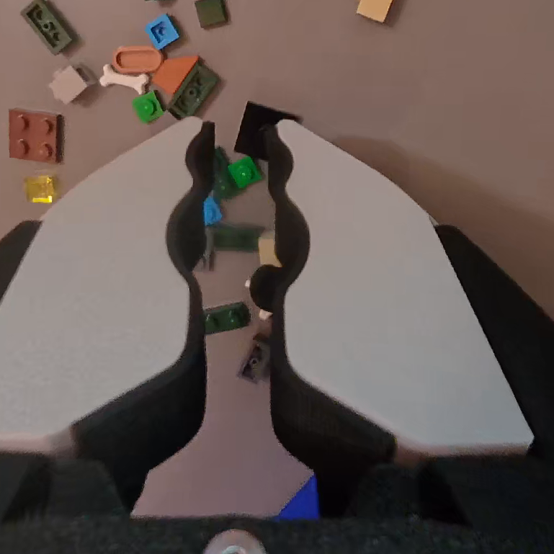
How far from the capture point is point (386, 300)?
84 mm

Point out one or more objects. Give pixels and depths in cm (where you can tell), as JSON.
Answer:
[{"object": "black tile", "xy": [256, 122]}, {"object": "green stud", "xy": [243, 172], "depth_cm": 17.5}]

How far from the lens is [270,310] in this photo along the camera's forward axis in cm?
19.5

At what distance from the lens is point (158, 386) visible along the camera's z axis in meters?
0.071

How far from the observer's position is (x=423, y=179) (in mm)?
177

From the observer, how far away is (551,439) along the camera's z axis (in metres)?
0.070

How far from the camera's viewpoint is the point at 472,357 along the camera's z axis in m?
0.078

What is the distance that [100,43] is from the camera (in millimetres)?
165
